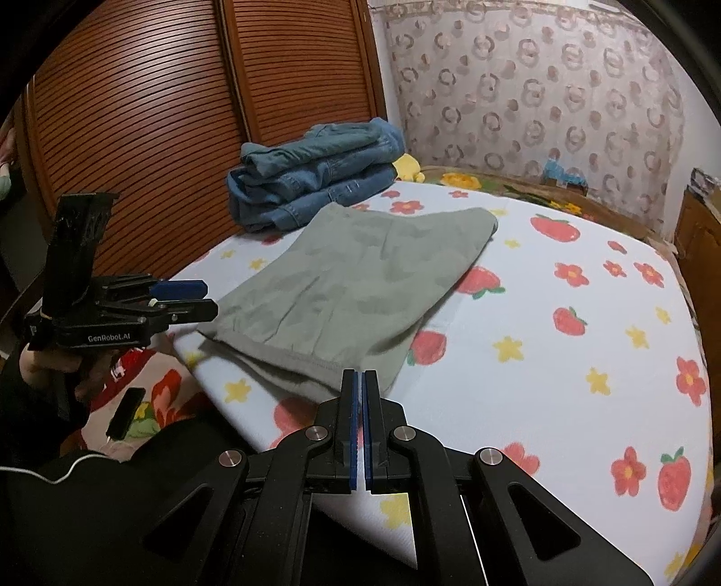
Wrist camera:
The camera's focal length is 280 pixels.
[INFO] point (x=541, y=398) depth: 0.15 m
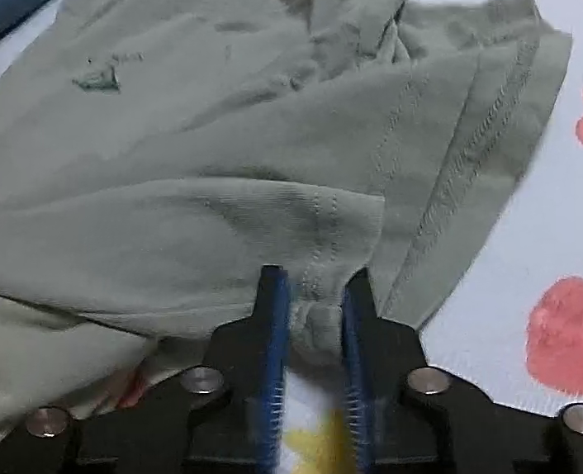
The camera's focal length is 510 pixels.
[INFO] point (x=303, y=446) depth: 0.12 m
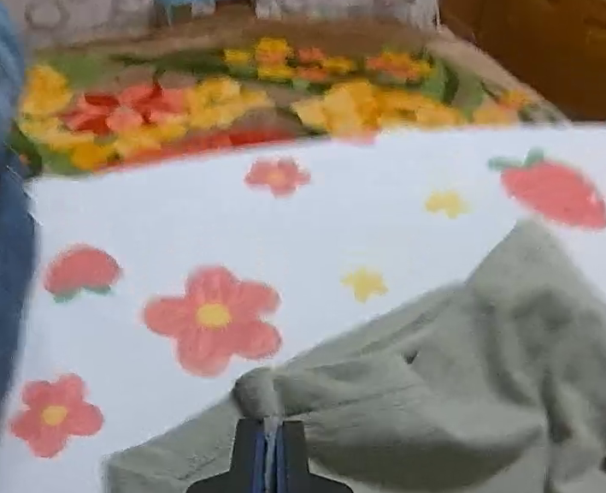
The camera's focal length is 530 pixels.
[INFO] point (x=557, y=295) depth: 0.18 m
